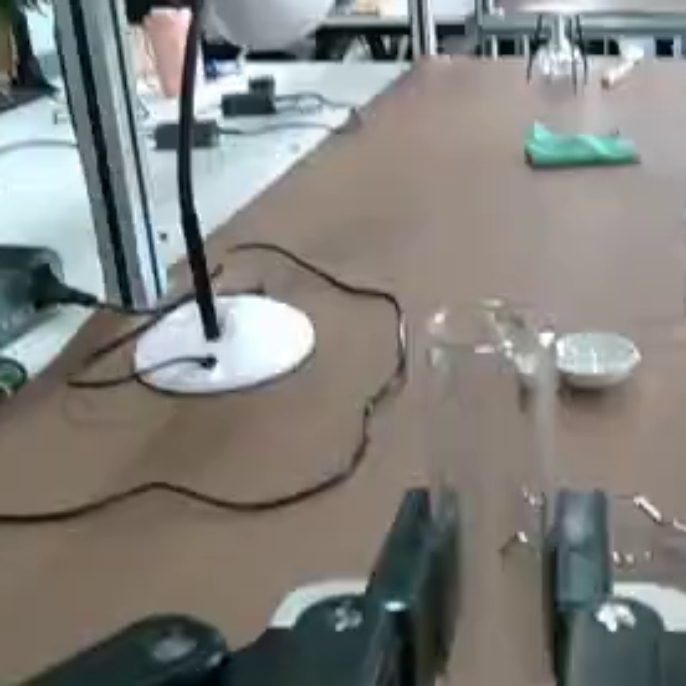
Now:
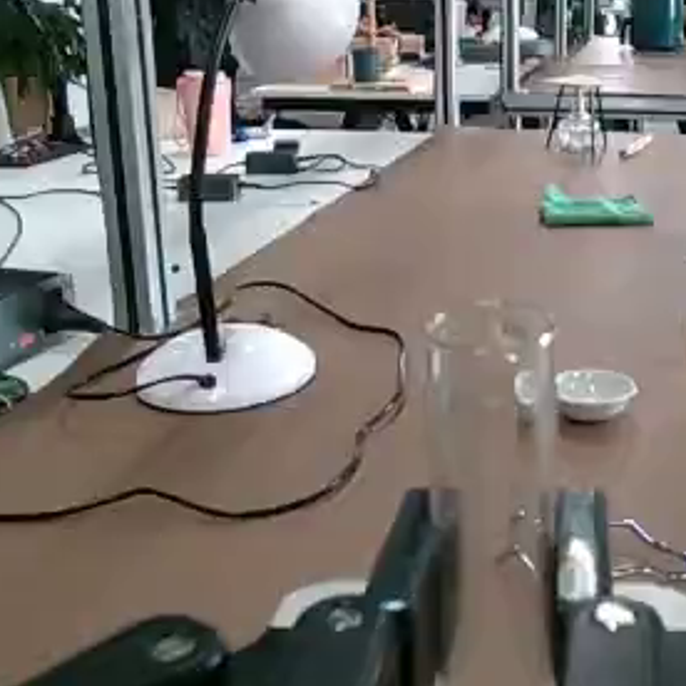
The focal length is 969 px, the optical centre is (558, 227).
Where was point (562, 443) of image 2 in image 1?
[565, 419]
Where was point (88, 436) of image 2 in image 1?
[92, 424]
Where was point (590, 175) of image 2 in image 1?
[573, 108]
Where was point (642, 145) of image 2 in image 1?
[624, 72]
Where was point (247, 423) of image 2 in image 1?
[251, 405]
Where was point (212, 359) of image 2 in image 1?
[211, 337]
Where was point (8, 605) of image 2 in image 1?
[33, 614]
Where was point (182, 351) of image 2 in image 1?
[180, 330]
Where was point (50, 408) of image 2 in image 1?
[51, 397]
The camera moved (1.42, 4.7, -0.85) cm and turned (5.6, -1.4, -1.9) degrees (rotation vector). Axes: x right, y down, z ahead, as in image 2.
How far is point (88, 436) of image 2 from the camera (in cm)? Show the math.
In image 1: (92, 424)
Lens distortion: small
With the camera's turn undone = (92, 424) rotated by (-5.6, 1.4, 1.9) degrees = (102, 506)
Disparity in y = 506 - 436 = 70 px
Pixels from centre = 506 - 227 = 279 px
Depth = (focal length × move down - pixels from centre × move ahead) / disparity = (969 × 4.7 - 279 × (-0.85)) / 70 = (4554.3 - (-237.15)) / 70 = 4791.45 / 70 = 68.4 cm
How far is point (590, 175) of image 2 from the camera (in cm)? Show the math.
In image 1: (573, 108)
Lens distortion: small
With the camera's turn undone = (573, 108) rotated by (-5.6, 1.4, 1.9) degrees = (599, 204)
Disparity in y = 204 - 175 = 29 px
Pixels from centre = 204 - 227 = -23 px
Depth = (focal length × move down - pixels from centre × move ahead) / disparity = (969 × 4.7 - (-23) × (-0.85)) / 29 = (4554.3 - 19.55) / 29 = 4534.75 / 29 = 156.4 cm
